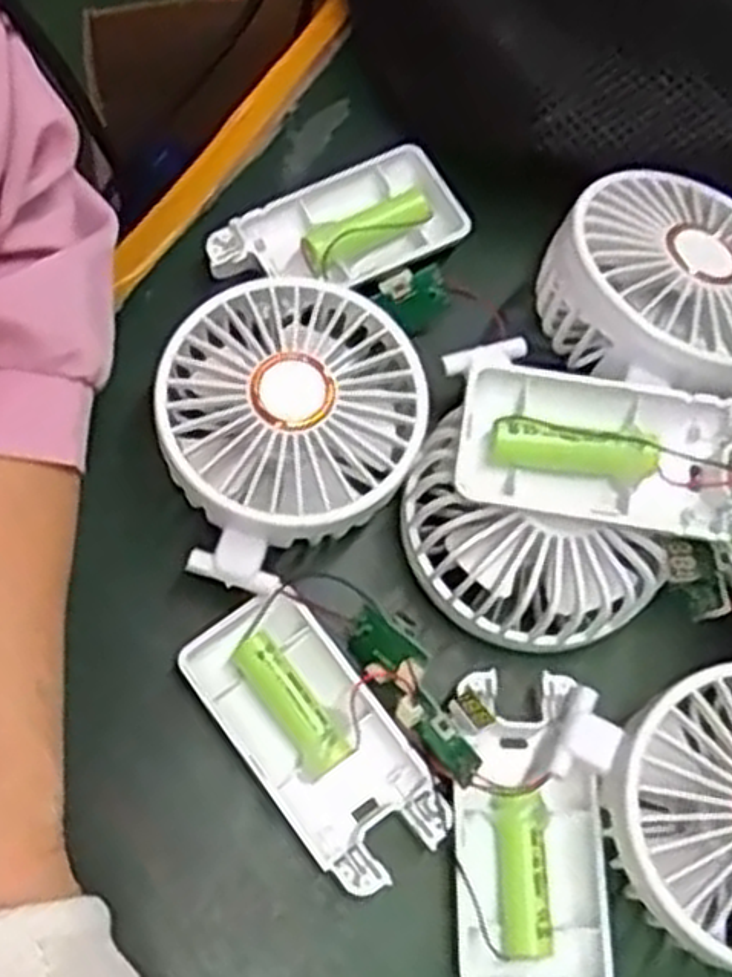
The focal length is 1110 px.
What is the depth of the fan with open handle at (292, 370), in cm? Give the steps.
Edges: (360, 163), (268, 594)
Actual size: about 15.5 cm
Size in pixels = sqrt((360 - 268)^2 + (594 - 163)^2) = 441 px
Distance = focal length * actual size / size in pixels = 1110 * 15.5 / 441 = 39.0 cm
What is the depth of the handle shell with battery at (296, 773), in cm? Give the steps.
Edges: (211, 626), (393, 882)
Actual size: about 10.1 cm
Size in pixels = sqrt((393 - 211)^2 + (882 - 626)^2) = 314 px
Distance = focal length * actual size / size in pixels = 1110 * 10.1 / 314 = 35.7 cm
